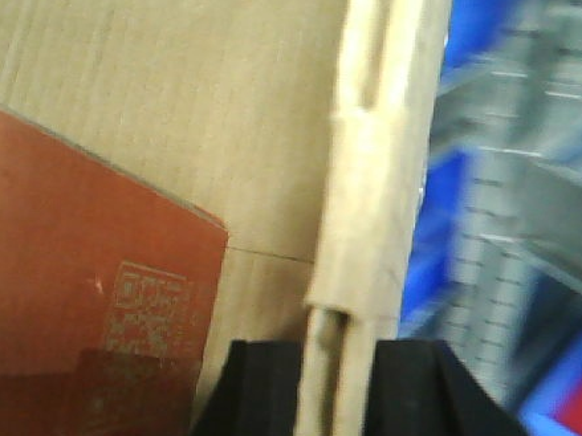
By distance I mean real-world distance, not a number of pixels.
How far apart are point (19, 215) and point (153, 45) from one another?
0.159 meters

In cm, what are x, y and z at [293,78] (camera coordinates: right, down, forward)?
(0.1, -6.1, 28.6)

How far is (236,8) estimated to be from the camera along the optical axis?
0.293 metres

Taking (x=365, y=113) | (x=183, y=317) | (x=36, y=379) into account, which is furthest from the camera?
(x=183, y=317)

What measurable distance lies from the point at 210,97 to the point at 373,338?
0.676 feet

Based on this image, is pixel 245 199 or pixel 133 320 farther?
pixel 245 199

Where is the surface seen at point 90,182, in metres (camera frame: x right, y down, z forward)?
(-0.055, -0.010, 0.183)

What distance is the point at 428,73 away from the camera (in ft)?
0.367

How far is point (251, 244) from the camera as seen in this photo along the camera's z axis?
0.277 m

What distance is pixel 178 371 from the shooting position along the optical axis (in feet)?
0.821

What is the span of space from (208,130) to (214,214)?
0.039 meters

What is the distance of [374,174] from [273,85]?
199mm

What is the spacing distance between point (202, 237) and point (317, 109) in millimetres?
78

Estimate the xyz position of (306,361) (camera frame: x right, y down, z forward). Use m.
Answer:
(0.002, 0.021, 0.097)

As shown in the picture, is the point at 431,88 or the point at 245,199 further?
the point at 245,199

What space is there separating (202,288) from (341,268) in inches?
6.80

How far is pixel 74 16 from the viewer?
308 mm

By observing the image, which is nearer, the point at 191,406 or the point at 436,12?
the point at 436,12

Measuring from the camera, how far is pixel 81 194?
18.0cm

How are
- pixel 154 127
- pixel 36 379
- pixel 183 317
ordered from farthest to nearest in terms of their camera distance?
pixel 154 127
pixel 183 317
pixel 36 379

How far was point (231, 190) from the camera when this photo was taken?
271 mm

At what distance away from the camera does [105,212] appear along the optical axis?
0.191 meters

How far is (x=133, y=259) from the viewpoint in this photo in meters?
0.206
